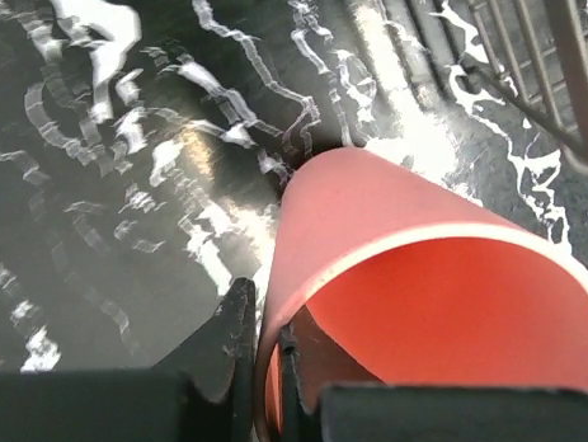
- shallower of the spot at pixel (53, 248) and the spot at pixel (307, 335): the spot at pixel (307, 335)
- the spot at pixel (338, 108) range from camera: 0.231 metres
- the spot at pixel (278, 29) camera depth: 0.218 metres
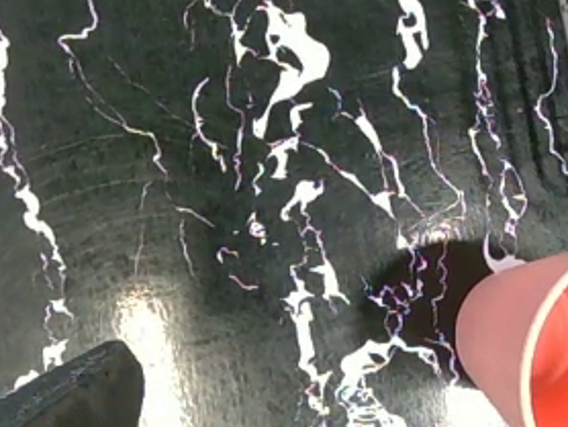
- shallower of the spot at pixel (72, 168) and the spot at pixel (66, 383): the spot at pixel (66, 383)
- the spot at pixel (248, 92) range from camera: 0.353 metres
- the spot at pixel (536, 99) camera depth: 0.358 metres
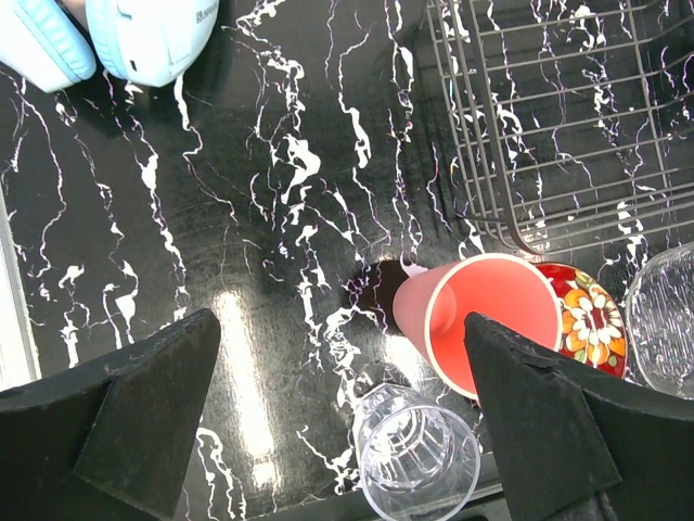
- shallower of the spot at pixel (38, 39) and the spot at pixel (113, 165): the spot at pixel (38, 39)
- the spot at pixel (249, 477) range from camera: 0.353 metres
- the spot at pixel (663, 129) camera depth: 0.412 metres
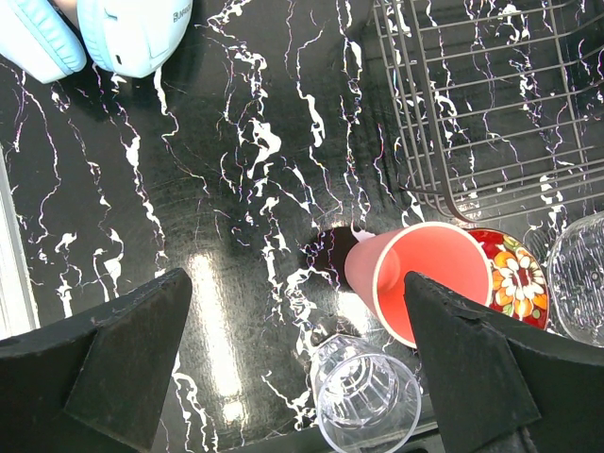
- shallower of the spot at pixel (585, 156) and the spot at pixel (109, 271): the spot at pixel (109, 271)
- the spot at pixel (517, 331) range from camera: 0.085 metres
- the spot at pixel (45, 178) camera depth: 0.333 metres
